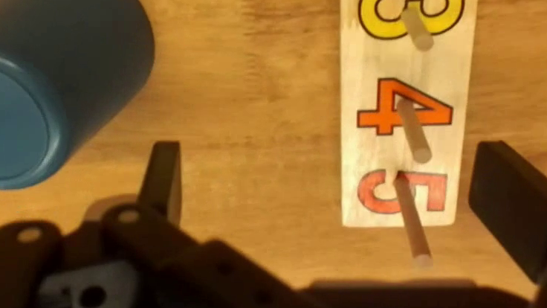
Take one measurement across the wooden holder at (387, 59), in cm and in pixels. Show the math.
True size ≈ 5.5 cm
Edge pixels: (340, 49), (473, 49)
Size in pixels = 473 − 340 = 133 px
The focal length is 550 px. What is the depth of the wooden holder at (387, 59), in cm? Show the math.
Depth = focal length × true size ÷ size in pixels = 550 × 5.5 ÷ 133 = 22.7 cm
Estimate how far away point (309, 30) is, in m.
0.239
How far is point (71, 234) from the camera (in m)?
0.117
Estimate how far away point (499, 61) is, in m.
0.235
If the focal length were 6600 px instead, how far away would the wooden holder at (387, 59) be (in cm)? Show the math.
Depth = focal length × true size ÷ size in pixels = 6600 × 5.5 ÷ 133 = 272.9 cm
